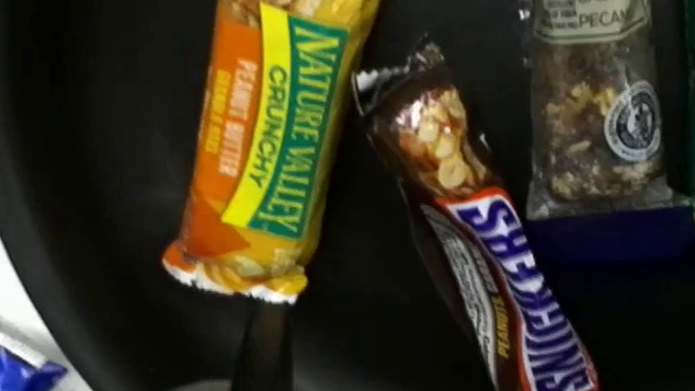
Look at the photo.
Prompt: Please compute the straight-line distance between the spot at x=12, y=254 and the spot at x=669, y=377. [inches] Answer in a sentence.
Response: The estimated distance from the spot at x=669, y=377 to the spot at x=12, y=254 is 8.0 inches.

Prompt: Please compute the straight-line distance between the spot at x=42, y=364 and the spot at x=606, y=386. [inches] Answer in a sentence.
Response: The estimated distance from the spot at x=606, y=386 to the spot at x=42, y=364 is 7.8 inches.

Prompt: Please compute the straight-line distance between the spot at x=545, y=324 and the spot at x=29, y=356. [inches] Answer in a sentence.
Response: The estimated distance from the spot at x=29, y=356 to the spot at x=545, y=324 is 7.2 inches.

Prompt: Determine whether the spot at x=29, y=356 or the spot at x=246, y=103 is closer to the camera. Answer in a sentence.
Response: Between the spot at x=29, y=356 and the spot at x=246, y=103, the one more in the foreground is the spot at x=246, y=103.

